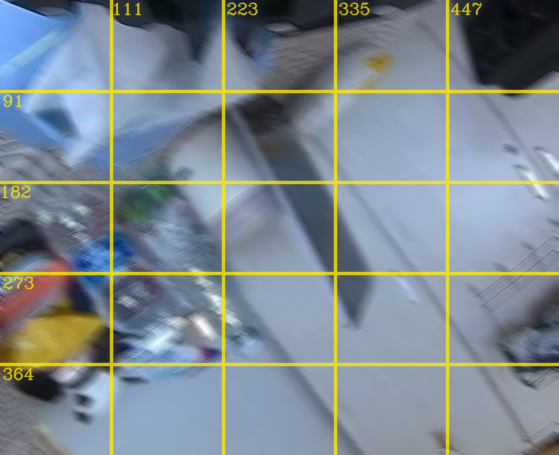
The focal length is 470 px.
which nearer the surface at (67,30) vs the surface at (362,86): the surface at (67,30)
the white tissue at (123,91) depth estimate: 12.8 centimetres
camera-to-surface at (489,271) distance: 99.0 centimetres
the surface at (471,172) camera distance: 98.0 centimetres
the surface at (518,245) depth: 96.4 centimetres
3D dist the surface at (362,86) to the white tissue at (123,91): 60.7 centimetres
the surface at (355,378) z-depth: 111.3 centimetres
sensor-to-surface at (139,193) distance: 48.2 centimetres
